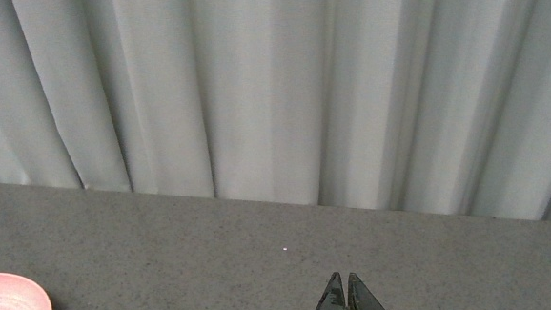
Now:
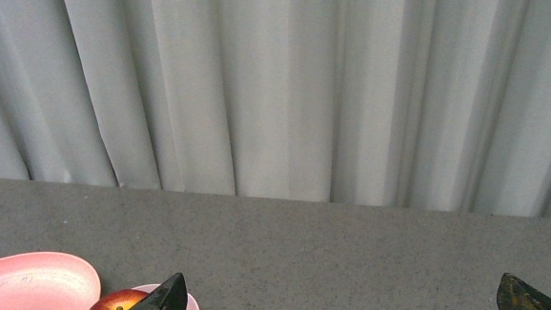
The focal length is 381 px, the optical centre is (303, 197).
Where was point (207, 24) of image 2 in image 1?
[176, 5]
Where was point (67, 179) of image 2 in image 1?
[24, 181]
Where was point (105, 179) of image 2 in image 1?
[67, 181]
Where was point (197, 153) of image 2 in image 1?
[170, 152]
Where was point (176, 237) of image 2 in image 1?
[147, 248]
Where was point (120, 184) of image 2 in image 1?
[85, 186]
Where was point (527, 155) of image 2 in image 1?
[534, 153]
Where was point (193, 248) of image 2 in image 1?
[165, 262]
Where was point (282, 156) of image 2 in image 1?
[265, 156]
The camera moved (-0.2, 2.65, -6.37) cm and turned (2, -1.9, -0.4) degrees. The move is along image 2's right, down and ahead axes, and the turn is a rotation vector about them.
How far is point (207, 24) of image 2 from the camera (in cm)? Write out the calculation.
In image 1: (176, 5)
Lens distortion: small
With the camera's turn undone = (176, 5) rotated by (-2, 1.9, 0.4) degrees = (193, 22)
Parallax in x = 193 − 207 = -14 px
Pixels from centre = 193 − 303 = -110 px
Depth = (focal length × move right − pixels from centre × move ahead) ÷ parallax = (381 × (-0.2) − (-110) × (-6.37)) ÷ (-14) = (-76.2 − 700.7) ÷ (-14) = -776.9 ÷ (-14) = 55.5 cm
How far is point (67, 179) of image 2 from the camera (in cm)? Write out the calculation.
In image 1: (24, 181)
Lens distortion: small
With the camera's turn undone = (24, 181) rotated by (-2, 1.9, 0.4) degrees = (43, 193)
Parallax in x = 43 − 67 = -24 px
Pixels from centre = 43 − 303 = -260 px
Depth = (focal length × move right − pixels from centre × move ahead) ÷ parallax = (381 × (-0.2) − (-260) × (-6.37)) ÷ (-24) = (-76.2 − 1656.2) ÷ (-24) = -1732.4 ÷ (-24) = 72.2 cm
